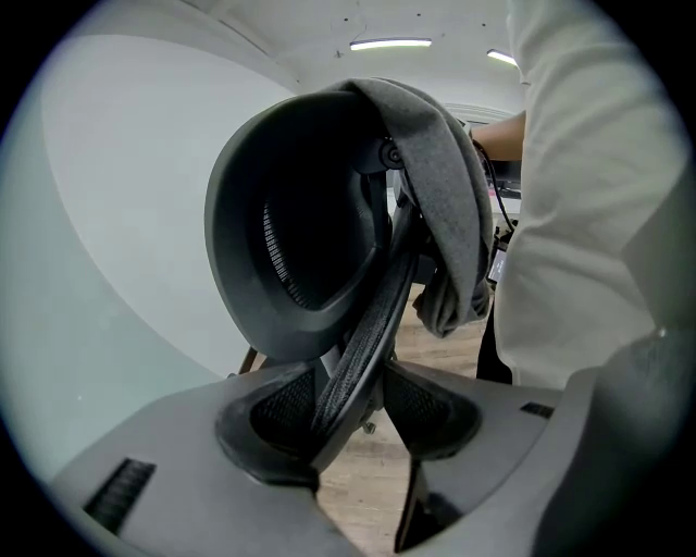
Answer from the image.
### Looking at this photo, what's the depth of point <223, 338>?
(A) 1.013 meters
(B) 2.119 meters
(A)

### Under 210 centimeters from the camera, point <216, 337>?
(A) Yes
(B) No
(A)

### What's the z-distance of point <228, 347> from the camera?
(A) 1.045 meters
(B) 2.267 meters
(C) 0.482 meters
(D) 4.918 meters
(A)

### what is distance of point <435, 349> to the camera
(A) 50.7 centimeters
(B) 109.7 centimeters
(B)

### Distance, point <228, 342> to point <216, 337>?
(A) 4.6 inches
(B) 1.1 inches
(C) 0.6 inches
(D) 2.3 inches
(A)

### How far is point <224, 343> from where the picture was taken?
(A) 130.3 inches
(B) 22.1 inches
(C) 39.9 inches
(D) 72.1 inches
(C)

